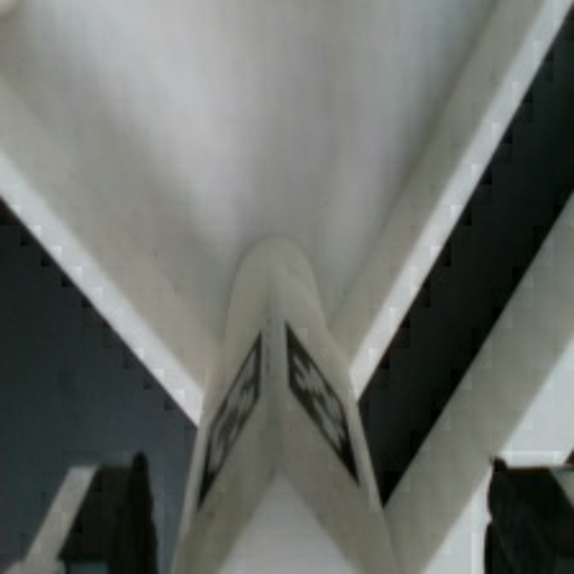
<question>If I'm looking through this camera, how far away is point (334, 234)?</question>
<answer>150 mm</answer>
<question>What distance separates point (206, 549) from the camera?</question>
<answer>69 mm</answer>
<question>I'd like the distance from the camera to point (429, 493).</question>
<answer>158 mm</answer>
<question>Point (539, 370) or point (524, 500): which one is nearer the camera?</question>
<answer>point (524, 500)</answer>
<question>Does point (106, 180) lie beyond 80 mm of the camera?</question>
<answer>yep</answer>
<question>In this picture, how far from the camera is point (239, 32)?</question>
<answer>135 mm</answer>
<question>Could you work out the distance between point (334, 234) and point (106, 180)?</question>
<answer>81 mm</answer>
